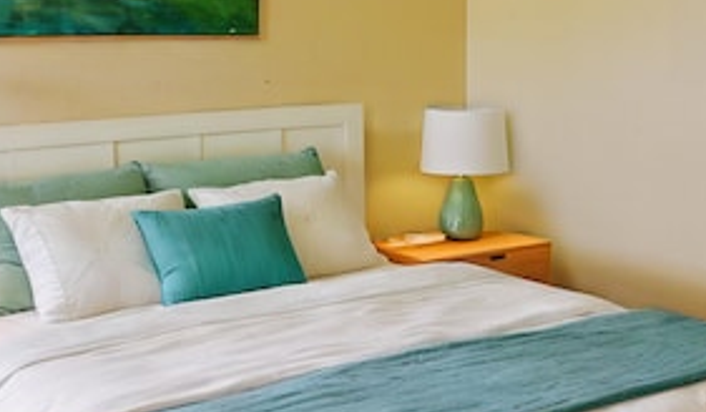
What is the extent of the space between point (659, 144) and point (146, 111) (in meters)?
1.87

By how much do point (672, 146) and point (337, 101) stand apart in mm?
1356

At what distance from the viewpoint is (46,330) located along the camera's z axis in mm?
3433

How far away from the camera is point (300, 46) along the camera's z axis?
477 centimetres

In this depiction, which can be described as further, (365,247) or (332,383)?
(365,247)

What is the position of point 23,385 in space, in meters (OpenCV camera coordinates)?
(-0.79, 0.43, 3.06)

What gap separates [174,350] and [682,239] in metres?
2.04

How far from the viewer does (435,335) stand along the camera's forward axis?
11.0ft

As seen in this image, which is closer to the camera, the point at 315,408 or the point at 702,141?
the point at 315,408

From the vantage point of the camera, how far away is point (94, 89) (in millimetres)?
4316

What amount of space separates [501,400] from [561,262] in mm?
2243

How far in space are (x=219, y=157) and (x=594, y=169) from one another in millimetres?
1449

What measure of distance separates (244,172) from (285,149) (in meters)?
0.36

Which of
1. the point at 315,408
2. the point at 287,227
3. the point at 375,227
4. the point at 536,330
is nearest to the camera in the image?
the point at 315,408

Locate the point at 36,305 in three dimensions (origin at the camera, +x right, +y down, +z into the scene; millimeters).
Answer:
(-933, 289, 3727)

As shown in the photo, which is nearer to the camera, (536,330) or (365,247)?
(536,330)

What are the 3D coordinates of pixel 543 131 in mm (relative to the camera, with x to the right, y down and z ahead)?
(783, -303, 4952)

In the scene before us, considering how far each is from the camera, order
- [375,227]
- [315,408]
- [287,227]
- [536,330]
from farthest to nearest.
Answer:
[375,227], [287,227], [536,330], [315,408]

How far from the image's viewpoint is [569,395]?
2.85 m

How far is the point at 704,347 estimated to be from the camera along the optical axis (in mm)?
3179

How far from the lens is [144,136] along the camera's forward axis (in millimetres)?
4384

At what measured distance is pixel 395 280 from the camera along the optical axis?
3980 millimetres

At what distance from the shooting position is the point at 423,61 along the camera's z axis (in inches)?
202
